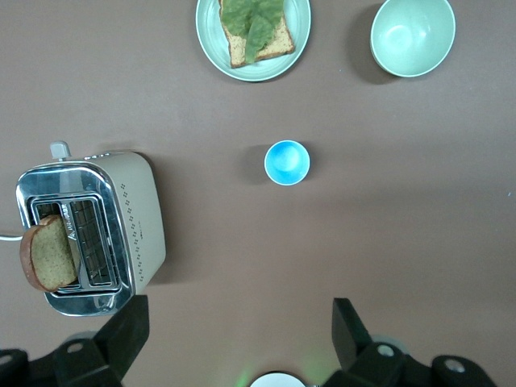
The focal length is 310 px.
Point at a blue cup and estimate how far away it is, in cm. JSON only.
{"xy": [287, 159], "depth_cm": 60.0}
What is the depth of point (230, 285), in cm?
67.9
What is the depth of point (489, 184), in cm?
61.1
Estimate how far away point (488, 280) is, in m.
0.658
